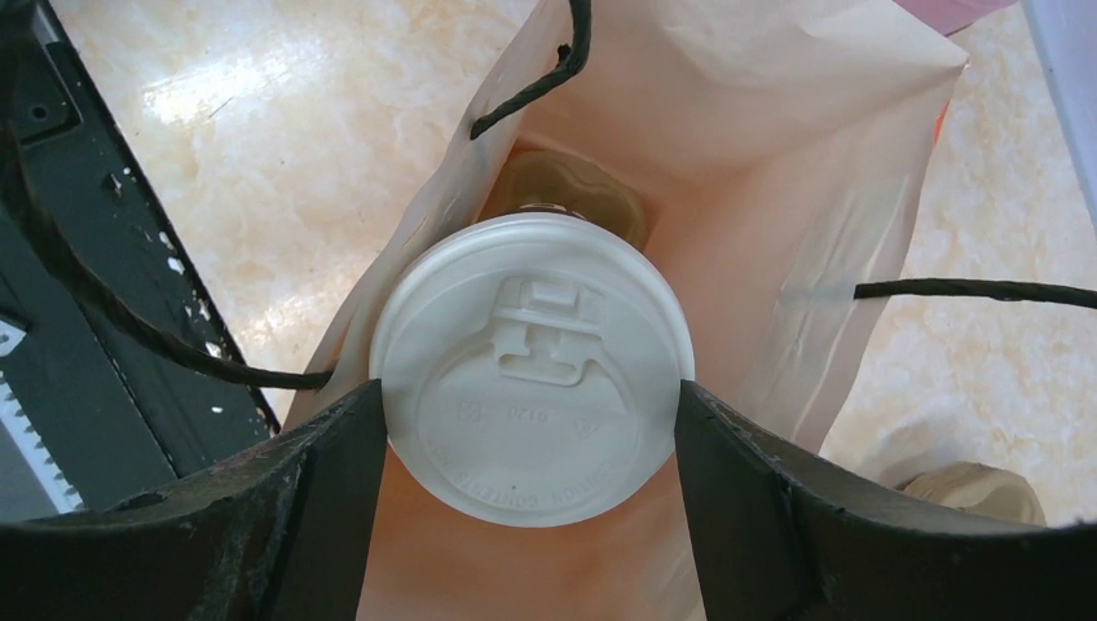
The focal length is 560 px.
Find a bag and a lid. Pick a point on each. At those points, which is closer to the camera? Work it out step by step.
Bag: pixel (816, 97), depth ≈ 18.8 cm
Lid: pixel (531, 352), depth ≈ 13.7 cm
Depths: 13.7 < 18.8
Closer to the camera: lid
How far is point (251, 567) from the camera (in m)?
0.074
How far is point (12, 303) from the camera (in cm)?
32.8
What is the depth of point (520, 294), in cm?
13.2
